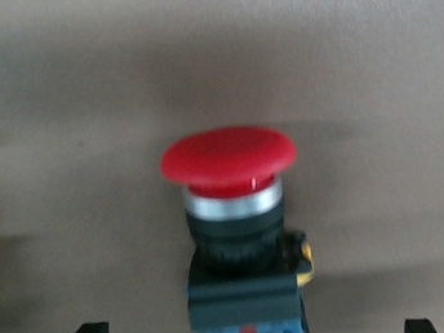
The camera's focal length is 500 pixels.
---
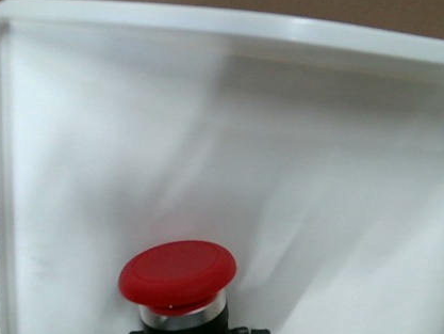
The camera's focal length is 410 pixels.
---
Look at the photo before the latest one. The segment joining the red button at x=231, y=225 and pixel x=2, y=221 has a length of 7.9 centimeters.
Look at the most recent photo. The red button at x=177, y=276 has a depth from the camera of 12.8 centimeters.
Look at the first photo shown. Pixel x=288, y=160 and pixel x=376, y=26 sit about 5.1 centimeters from each other.
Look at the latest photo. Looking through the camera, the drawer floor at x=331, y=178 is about 15.1 centimeters away.
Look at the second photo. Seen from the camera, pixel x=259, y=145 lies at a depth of 14.2 centimeters.
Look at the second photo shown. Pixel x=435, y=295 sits 17.4 centimeters from the camera.
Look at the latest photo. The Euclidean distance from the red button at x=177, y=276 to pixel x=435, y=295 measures 11.9 centimeters.
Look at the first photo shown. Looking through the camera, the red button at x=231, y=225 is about 15.0 centimeters away.
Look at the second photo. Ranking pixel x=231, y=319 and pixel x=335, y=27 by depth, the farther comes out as pixel x=231, y=319.
